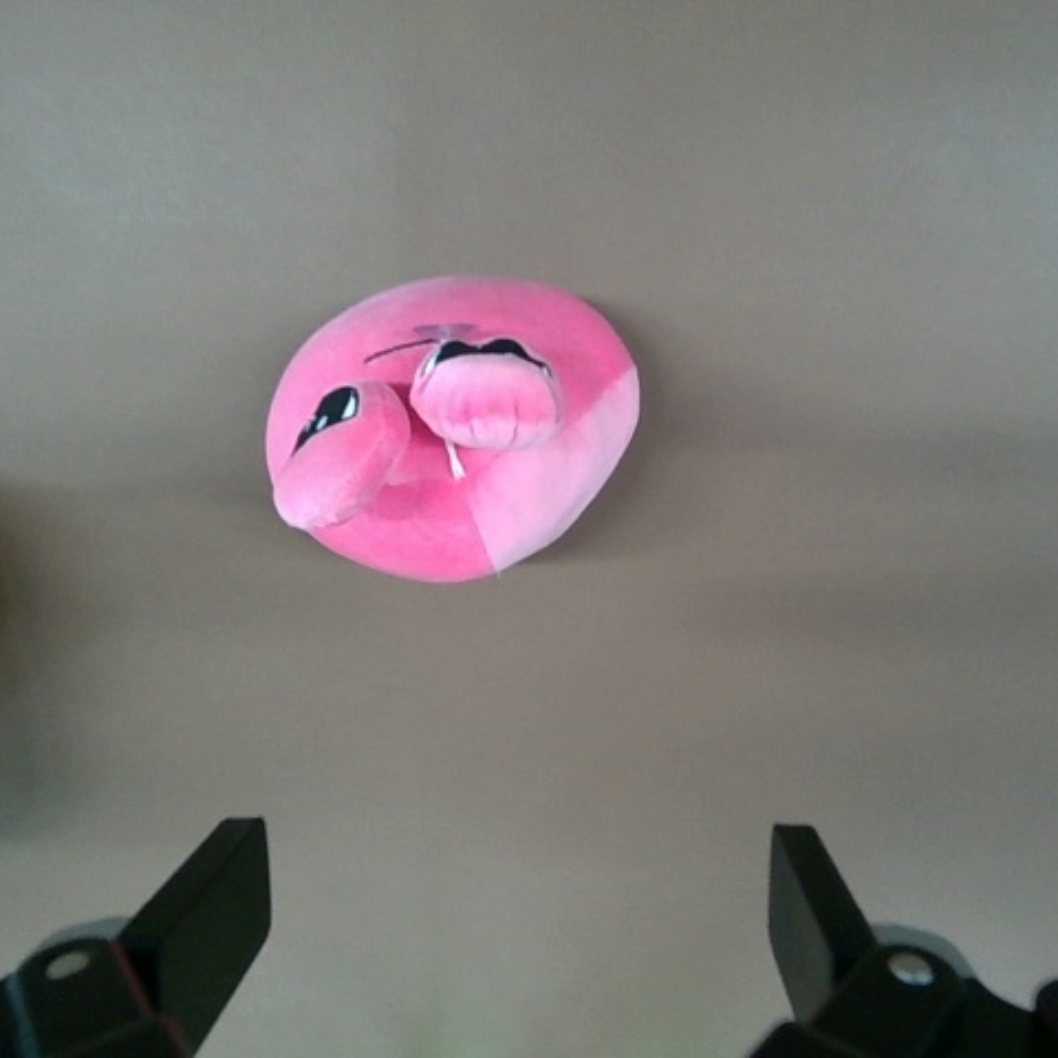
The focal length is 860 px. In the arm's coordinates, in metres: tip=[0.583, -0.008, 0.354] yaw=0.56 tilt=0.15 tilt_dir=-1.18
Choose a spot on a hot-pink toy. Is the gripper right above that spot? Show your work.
Hot-pink toy: at (455, 417)
Going straight down, the gripper lands at: (569, 521)
Offset right in the picture ≈ -0.036 m
Offset up in the picture ≈ 0.061 m
Picture right, in the arm's axes = (cos(yaw), sin(yaw)) = (cos(0.56), sin(0.56)) = (0.847, 0.531)
Picture up, in the arm's axes = (-sin(yaw), cos(yaw)) = (-0.531, 0.847)
Move = offset right × picture right + offset up × picture up = -0.036 × (0.847, 0.531) + 0.061 × (-0.531, 0.847) = (-0.063, 0.033) m
New position = tip + move = (0.583, -0.008) + (-0.063, 0.033) = (0.520, 0.025) m
Distance to move = √((-0.063)² + 0.033²) = 0.071 m
Lined up (within 0.02 m)? 0.071 ≥ 0.02, so no
